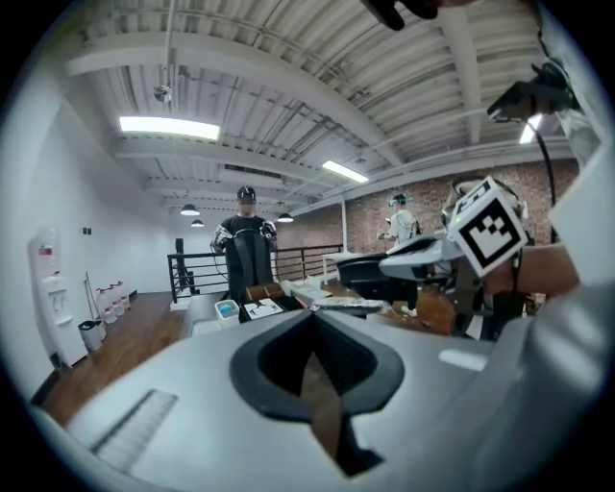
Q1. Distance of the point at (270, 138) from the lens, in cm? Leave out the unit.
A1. 215.3

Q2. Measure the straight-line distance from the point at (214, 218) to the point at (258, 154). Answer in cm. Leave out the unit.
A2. 350.5

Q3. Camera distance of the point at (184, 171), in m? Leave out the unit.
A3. 2.641

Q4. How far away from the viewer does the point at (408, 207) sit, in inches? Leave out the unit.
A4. 112.2

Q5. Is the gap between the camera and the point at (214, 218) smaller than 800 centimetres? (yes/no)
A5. yes

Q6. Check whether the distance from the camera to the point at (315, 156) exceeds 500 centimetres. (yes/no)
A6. no

